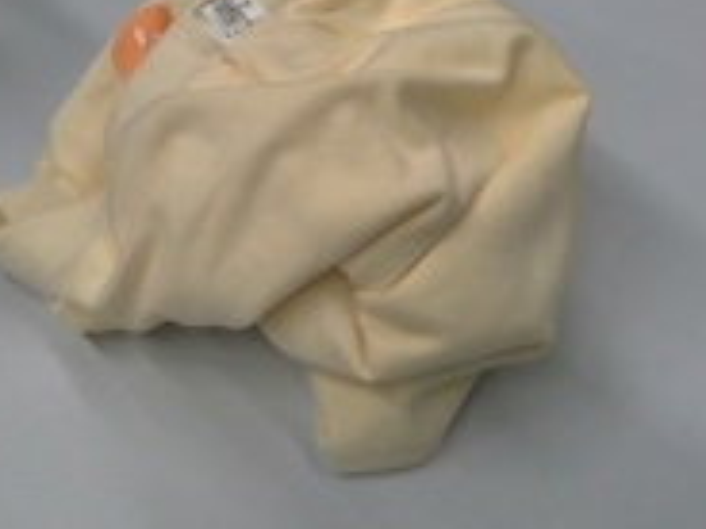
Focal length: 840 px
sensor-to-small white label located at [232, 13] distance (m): 0.243
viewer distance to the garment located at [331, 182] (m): 0.205
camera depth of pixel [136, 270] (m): 0.228
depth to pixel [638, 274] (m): 0.275
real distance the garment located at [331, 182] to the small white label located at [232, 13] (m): 0.073
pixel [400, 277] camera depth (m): 0.212
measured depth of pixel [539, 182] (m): 0.223
